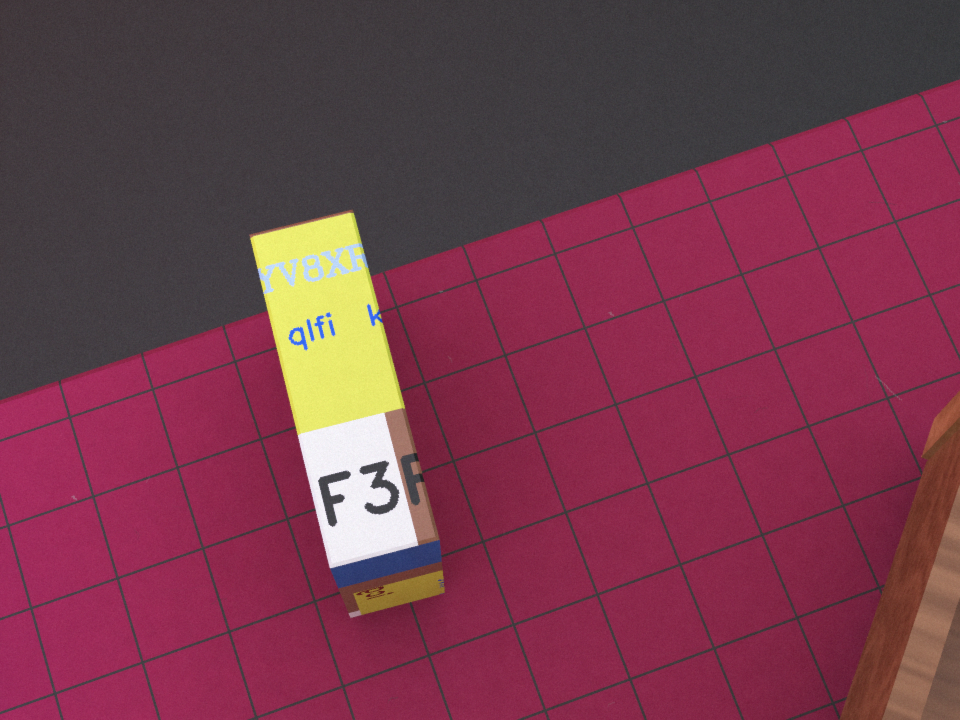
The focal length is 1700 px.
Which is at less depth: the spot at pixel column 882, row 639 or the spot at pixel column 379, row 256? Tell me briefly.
the spot at pixel column 882, row 639
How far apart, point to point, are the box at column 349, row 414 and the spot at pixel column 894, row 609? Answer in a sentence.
It comes to 0.145 m.
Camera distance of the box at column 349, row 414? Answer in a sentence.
The box at column 349, row 414 sits about 0.409 m away.
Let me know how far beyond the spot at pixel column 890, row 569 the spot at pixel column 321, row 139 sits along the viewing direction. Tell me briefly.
Close to 1.085 m.
